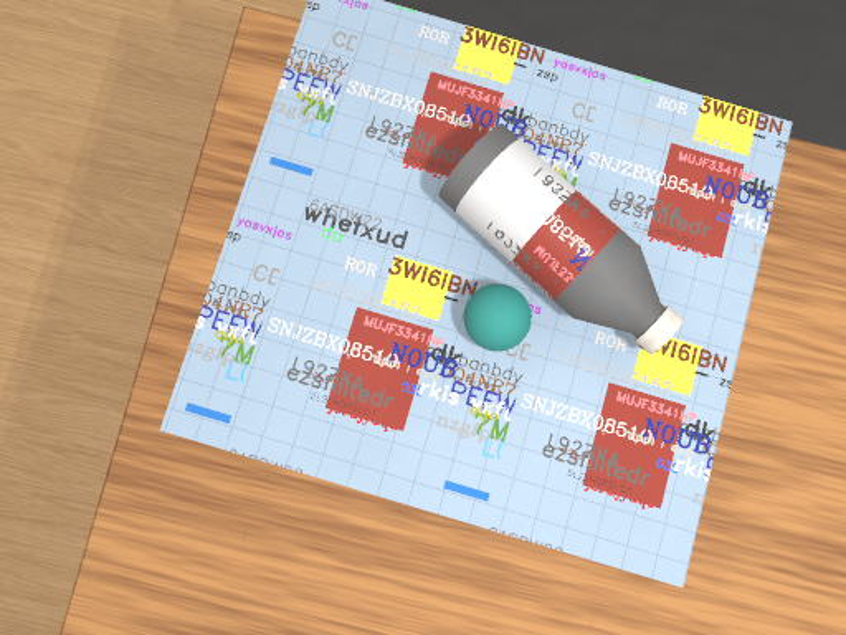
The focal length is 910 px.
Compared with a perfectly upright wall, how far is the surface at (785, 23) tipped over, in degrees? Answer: 0
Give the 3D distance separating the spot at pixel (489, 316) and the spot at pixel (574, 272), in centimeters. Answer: 5.7
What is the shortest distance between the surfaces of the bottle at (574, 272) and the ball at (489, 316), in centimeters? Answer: 1.0
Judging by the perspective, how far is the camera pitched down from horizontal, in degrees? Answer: 80
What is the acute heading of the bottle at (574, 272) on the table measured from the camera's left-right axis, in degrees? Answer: 43
